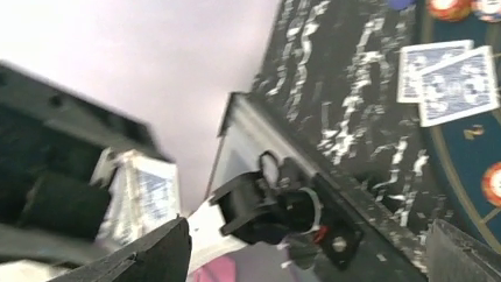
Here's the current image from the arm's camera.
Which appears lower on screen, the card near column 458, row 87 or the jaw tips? The jaw tips
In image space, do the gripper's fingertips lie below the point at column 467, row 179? Yes
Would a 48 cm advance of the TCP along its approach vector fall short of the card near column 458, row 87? No
